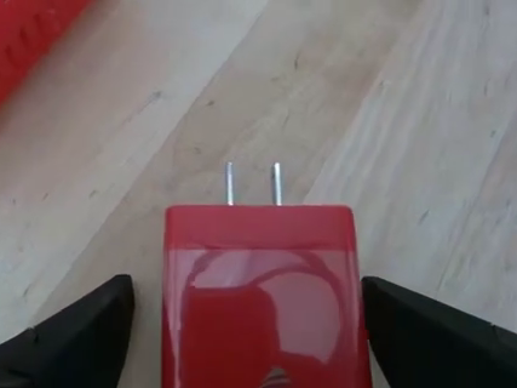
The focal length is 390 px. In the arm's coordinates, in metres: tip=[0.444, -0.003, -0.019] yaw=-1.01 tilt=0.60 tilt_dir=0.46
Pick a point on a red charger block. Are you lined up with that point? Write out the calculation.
Red charger block: at (259, 318)
Spot straight below the gripper: (244, 290)
Offset right in the image ≈ 0.001 m
Offset up in the image ≈ -0.008 m
Image right, in the arm's axes = (cos(yaw), sin(yaw)) = (cos(-1.01), sin(-1.01)) = (0.532, -0.847)
Image up, in the arm's axes = (-sin(yaw), cos(yaw)) = (0.847, 0.532)
Move = offset right · image right + offset up · image up = 0.001 · (0.532, -0.847) + (-0.008) · (0.847, 0.532) = (-0.006, -0.005) m
Goal = tip + move = (0.444, -0.003) + (-0.006, -0.005) = (0.438, -0.008) m
Length of the move = √((-0.006)² + (-0.005)²) = 0.008 m
Lined up (within 0.02 m)? 0.008 < 0.02, so yes
